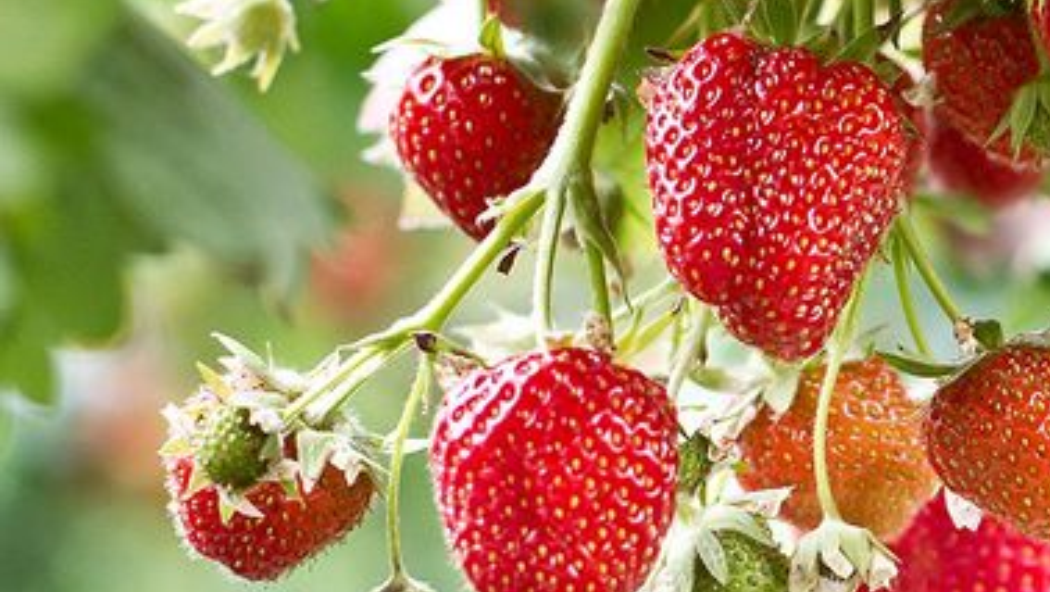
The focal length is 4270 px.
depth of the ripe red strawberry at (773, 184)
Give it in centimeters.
45.1 centimeters
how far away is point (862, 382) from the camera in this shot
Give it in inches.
19.1 inches
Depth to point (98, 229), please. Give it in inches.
15.6 inches
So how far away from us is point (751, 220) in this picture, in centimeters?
45.1 centimeters
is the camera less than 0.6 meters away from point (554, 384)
yes
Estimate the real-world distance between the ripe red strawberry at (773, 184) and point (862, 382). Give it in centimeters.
4.1 centimeters
